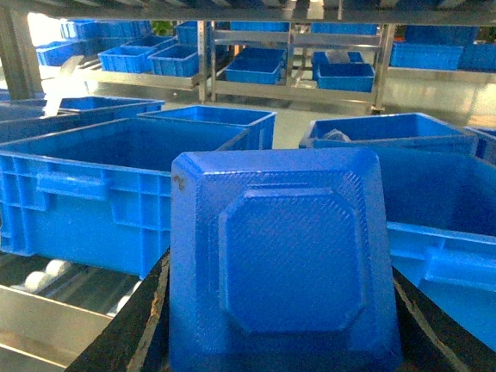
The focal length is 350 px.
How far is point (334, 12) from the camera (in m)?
1.032
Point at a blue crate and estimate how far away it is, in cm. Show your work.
Pixel: (260, 218)
Edge pixels: (171, 261), (389, 261)
Apparent size = 389 - 171 = 218 px
True size ≈ 4.3 cm
Distance = focal length · true size / apparent size = 350 · 4.3 / 218 = 6.9 cm
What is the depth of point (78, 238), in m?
0.503
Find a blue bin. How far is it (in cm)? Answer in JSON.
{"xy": [260, 121], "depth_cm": 97.6}
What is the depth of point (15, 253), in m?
0.523
